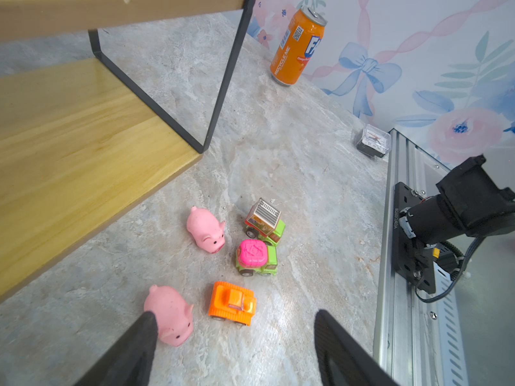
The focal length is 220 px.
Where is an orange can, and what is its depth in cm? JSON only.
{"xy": [296, 47], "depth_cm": 40.5}
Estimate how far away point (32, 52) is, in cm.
27.8
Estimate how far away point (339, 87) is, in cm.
57.6
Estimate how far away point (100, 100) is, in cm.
26.6
